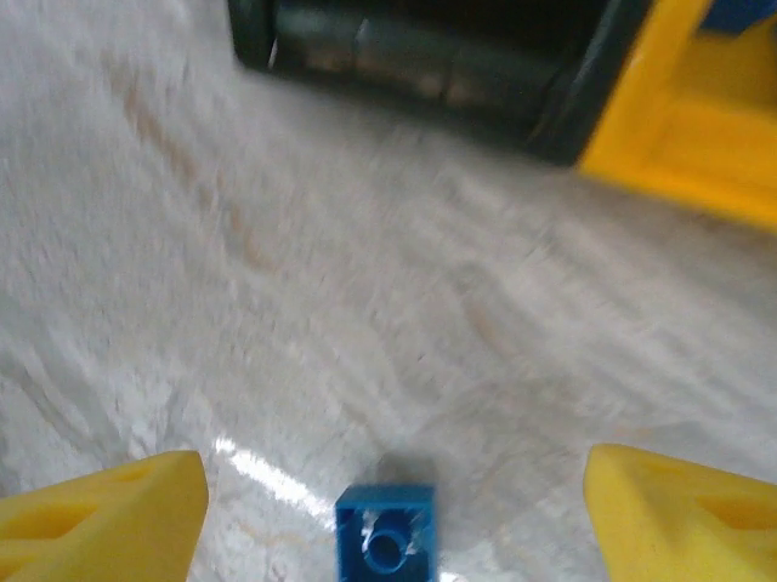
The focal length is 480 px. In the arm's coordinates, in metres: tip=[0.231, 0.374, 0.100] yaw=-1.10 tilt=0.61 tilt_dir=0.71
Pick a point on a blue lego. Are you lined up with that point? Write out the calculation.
Blue lego: pixel (386, 538)
Spot straight below the gripper: (431, 420)
Error right in the picture ≈ -0.015 m
Error up in the picture ≈ -0.036 m
Picture right, in the arm's axes = (cos(yaw), sin(yaw)) = (cos(-1.10), sin(-1.10)) = (0.454, -0.891)
Picture up, in the arm's axes = (-sin(yaw), cos(yaw)) = (0.891, 0.454)
Move = error right × picture right + error up × picture up = -0.015 × (0.454, -0.891) + (-0.036) × (0.891, 0.454) = (-0.039, -0.003) m
New position = tip + move = (0.231, 0.374) + (-0.039, -0.003) = (0.192, 0.371) m
Distance to move = √((-0.039)² + (-0.003)²) = 0.039 m
Lined up (within 0.02 m)? 0.039 ≥ 0.02, so no
